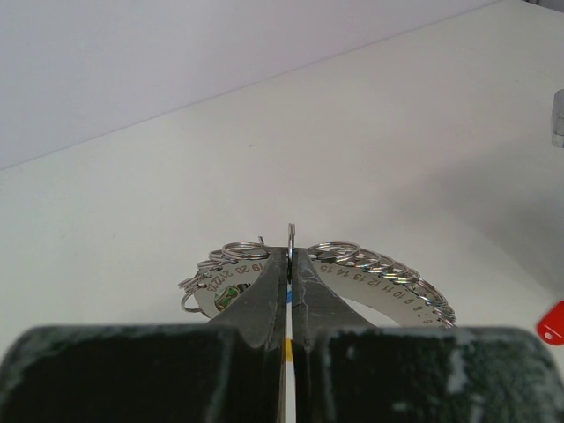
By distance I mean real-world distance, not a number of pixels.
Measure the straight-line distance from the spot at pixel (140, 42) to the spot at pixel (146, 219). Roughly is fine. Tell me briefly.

11 inches

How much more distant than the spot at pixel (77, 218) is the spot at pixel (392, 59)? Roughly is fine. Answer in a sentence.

That's about 6 inches.

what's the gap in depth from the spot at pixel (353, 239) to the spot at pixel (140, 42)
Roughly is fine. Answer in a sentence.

The spot at pixel (140, 42) is 7 inches farther back.

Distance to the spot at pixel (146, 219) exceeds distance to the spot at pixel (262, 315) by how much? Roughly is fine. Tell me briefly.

15 inches farther.

